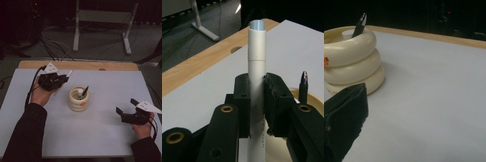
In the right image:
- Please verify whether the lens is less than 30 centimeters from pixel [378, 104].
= yep
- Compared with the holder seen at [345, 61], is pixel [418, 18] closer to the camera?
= nope
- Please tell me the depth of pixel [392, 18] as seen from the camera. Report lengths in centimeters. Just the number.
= 121.2
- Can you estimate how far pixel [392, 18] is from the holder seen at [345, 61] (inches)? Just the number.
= 43.6
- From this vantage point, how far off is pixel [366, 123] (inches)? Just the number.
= 8.5
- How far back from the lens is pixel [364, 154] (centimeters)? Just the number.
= 17.9
